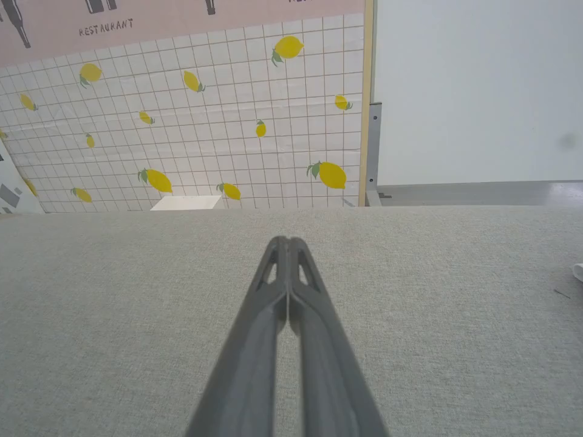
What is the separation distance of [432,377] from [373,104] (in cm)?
89.9

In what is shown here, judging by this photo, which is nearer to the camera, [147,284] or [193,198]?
[147,284]

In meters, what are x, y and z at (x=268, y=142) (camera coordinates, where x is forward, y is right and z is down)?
(0.905, -0.068, -0.229)

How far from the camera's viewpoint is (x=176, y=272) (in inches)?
12.82

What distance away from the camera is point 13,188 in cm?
115.0

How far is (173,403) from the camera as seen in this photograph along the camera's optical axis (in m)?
0.20

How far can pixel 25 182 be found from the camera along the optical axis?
1.12m

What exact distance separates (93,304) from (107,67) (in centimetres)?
83.4

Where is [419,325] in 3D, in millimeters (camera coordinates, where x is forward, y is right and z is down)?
(247, 103, 86)

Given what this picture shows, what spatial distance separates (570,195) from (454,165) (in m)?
0.42

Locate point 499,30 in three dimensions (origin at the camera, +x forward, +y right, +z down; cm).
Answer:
(84.3, 58.3, -52.7)

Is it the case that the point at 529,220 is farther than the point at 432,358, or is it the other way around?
the point at 529,220

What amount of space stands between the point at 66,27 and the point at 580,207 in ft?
3.98

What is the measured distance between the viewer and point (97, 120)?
3.079ft

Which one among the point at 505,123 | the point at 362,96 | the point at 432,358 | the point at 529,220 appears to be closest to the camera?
the point at 432,358

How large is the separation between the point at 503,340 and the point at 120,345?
0.31 metres

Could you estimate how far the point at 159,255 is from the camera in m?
0.36

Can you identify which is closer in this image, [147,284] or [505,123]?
[147,284]

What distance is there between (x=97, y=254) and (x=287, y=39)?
677 millimetres

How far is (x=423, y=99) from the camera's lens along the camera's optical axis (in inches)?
37.62

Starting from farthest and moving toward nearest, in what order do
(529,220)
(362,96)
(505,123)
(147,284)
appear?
(505,123) → (362,96) → (529,220) → (147,284)

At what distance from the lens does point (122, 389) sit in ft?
0.71

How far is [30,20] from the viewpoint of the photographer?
793mm
